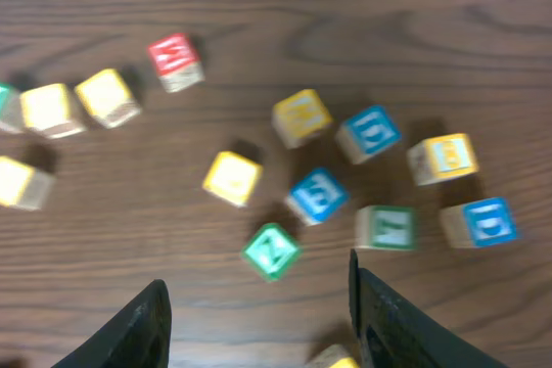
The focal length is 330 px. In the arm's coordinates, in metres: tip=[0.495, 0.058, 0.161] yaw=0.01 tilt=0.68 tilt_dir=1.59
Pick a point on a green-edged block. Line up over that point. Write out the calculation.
Green-edged block: at (271, 251)
Going straight down, the gripper lands at: (253, 281)
Error right in the image ≈ 0.012 m
Error up in the image ≈ 0.021 m
Image right, in the arm's axes = (cos(yaw), sin(yaw)) = (cos(0.01), sin(0.01)) = (1.000, 0.010)
Image up, in the arm's axes = (-sin(yaw), cos(yaw)) = (-0.010, 1.000)
Move = error right × image right + error up × image up = 0.012 × (1.000, 0.010) + 0.021 × (-0.010, 1.000) = (0.012, 0.021) m
New position = tip + move = (0.495, 0.058) + (0.012, 0.021) = (0.507, 0.079) m
Length of the move = √(0.012² + 0.021²) = 0.024 m
Lined up to begin with (within 0.02 m)? 0.024 ≥ 0.02, so no
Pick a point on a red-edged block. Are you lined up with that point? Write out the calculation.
Red-edged block: at (174, 55)
Going straight down, the gripper lands at: (253, 281)
Error right in the image ≈ -0.062 m
Error up in the image ≈ 0.170 m
Image right, in the arm's axes = (cos(yaw), sin(yaw)) = (cos(0.01), sin(0.01)) = (1.000, 0.010)
Image up, in the arm's axes = (-sin(yaw), cos(yaw)) = (-0.010, 1.000)
Move = error right × image right + error up × image up = -0.062 × (1.000, 0.010) + 0.170 × (-0.010, 1.000) = (-0.064, 0.169) m
New position = tip + move = (0.495, 0.058) + (-0.064, 0.169) = (0.431, 0.227) m
Length of the move = √((-0.064)² + 0.169²) = 0.181 m
Lined up (within 0.02 m)? 0.181 ≥ 0.02, so no
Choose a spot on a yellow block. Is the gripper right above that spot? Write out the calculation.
Yellow block: at (235, 173)
Going straight down, the gripper lands at: (253, 281)
Error right in the image ≈ -0.013 m
Error up in the image ≈ 0.075 m
Image right, in the arm's axes = (cos(yaw), sin(yaw)) = (cos(0.01), sin(0.01)) = (1.000, 0.010)
Image up, in the arm's axes = (-sin(yaw), cos(yaw)) = (-0.010, 1.000)
Move = error right × image right + error up × image up = -0.013 × (1.000, 0.010) + 0.075 × (-0.010, 1.000) = (-0.014, 0.075) m
New position = tip + move = (0.495, 0.058) + (-0.014, 0.075) = (0.481, 0.133) m
Length of the move = √((-0.014)² + 0.075²) = 0.076 m
Lined up (within 0.02 m)? 0.076 ≥ 0.02, so no
